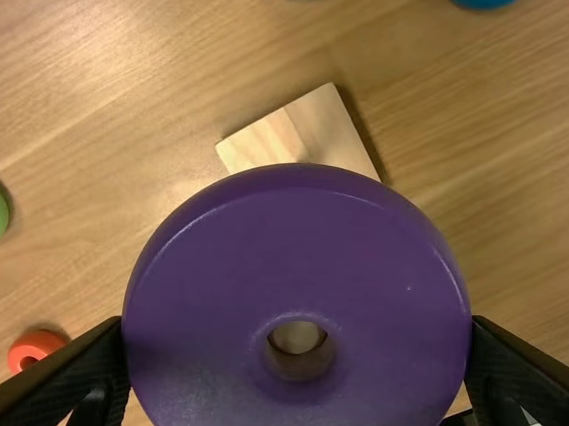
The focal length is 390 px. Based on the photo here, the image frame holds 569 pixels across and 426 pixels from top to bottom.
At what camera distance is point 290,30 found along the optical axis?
243mm

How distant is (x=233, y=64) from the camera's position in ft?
0.822

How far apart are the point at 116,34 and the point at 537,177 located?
0.295 metres

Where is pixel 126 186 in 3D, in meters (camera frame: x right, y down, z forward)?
(-0.112, -0.019, 0.279)

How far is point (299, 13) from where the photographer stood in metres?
0.240

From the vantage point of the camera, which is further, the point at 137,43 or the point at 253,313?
the point at 137,43

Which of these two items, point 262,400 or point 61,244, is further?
point 61,244

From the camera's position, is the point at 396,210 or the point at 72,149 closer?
the point at 396,210

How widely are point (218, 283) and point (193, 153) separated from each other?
0.674 feet

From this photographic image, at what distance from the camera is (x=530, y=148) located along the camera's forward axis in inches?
10.14

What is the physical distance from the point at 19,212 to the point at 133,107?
121 millimetres

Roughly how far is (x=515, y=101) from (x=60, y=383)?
0.922 feet

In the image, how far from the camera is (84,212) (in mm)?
286

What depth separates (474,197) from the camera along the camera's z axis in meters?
0.269

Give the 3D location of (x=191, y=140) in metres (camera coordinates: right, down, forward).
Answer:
(-0.063, -0.049, 0.267)

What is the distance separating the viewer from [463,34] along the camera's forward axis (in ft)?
0.783

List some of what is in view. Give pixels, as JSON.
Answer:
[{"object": "purple ring", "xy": [202, 279]}]

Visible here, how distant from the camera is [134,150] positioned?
0.889 feet
